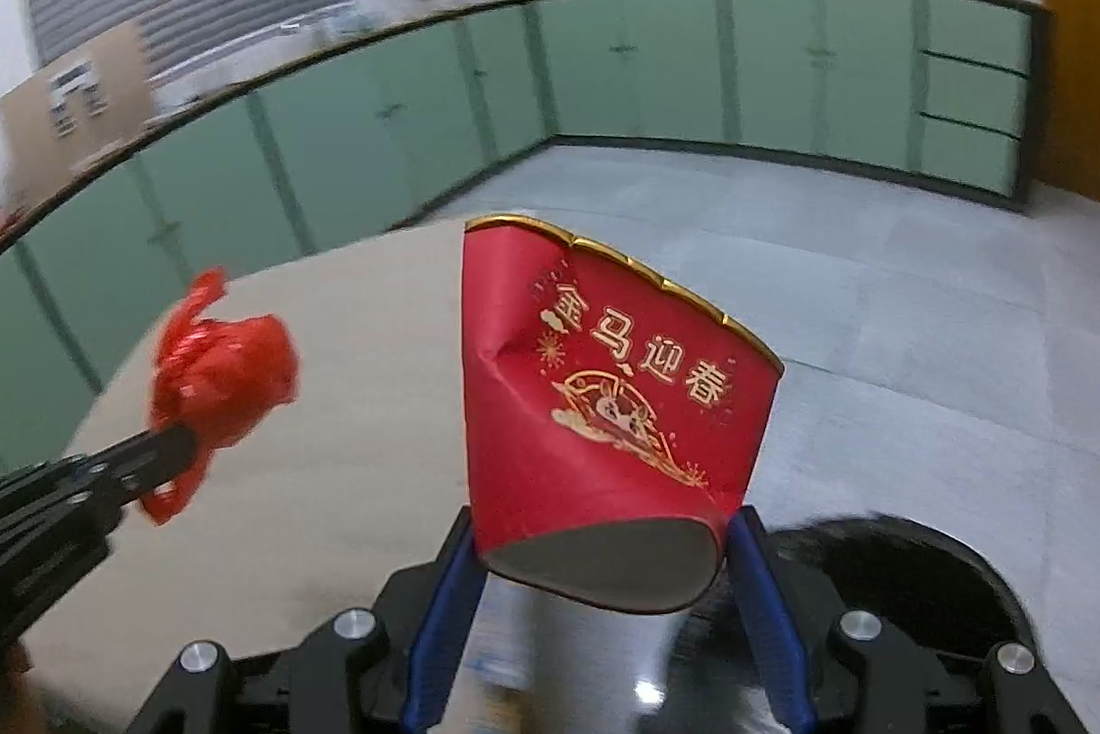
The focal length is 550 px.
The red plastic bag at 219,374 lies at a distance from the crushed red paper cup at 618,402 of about 142 mm.
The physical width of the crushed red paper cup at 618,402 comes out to 68 mm.
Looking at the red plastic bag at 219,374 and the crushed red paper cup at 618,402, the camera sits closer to the crushed red paper cup.
